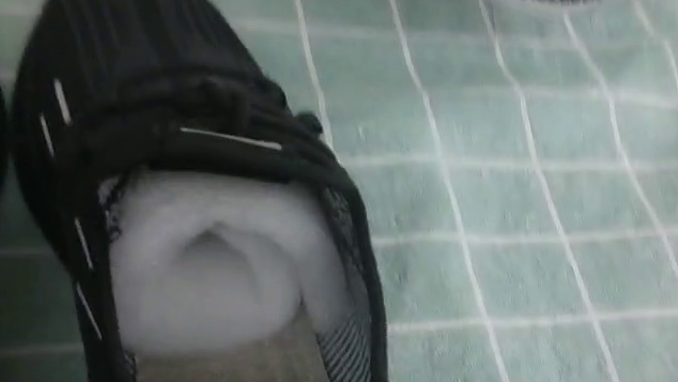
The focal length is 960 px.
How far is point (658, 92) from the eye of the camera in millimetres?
473

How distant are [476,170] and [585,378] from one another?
0.339ft

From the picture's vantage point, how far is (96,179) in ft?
0.87

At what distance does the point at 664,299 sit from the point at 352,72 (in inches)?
6.61

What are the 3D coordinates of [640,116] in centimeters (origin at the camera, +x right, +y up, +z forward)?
(14.5, 3.6, 45.9)

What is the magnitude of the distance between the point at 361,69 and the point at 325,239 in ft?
0.55

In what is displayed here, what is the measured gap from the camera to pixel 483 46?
0.47m

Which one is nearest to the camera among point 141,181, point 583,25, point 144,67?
point 141,181

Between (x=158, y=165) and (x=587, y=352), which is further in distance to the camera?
(x=587, y=352)

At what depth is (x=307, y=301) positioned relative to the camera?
1.004 ft

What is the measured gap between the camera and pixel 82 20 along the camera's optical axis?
0.35 metres

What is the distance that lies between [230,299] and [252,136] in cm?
6.0

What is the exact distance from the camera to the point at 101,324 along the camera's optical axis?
25.7cm

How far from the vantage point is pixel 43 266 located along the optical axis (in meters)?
0.34

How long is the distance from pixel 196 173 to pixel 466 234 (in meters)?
0.15

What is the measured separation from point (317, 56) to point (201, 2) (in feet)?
0.24

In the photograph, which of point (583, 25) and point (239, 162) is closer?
point (239, 162)

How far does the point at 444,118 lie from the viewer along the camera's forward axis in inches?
16.90

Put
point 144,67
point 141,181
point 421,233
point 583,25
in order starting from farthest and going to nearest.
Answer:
1. point 583,25
2. point 421,233
3. point 144,67
4. point 141,181

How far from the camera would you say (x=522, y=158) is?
425mm

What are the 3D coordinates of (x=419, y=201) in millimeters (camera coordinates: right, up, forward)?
(33, -4, 397)

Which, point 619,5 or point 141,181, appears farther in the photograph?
point 619,5

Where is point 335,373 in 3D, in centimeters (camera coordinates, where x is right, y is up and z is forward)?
(-0.1, -5.7, 30.2)
